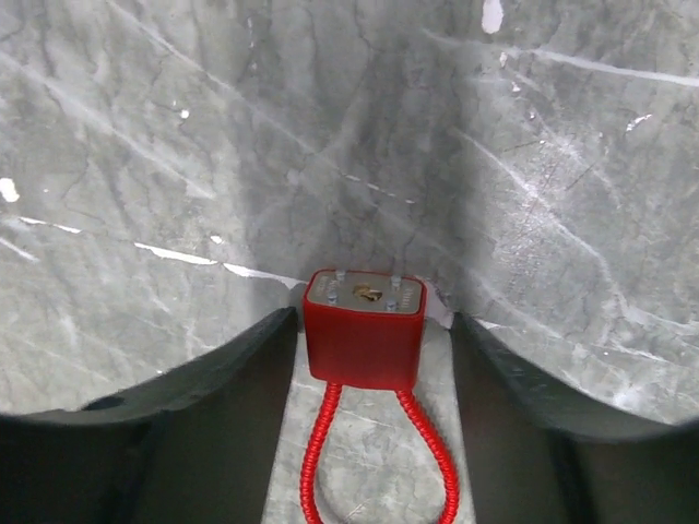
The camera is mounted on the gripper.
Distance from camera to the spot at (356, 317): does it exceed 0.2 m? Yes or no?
No

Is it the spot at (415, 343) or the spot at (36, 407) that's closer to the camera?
The spot at (415, 343)

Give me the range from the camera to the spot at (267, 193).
Approximately 0.137 m

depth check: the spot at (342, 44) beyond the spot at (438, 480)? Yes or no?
No

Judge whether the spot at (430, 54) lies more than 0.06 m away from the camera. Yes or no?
Yes

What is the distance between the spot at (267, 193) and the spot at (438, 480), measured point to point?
Approximately 0.130 m

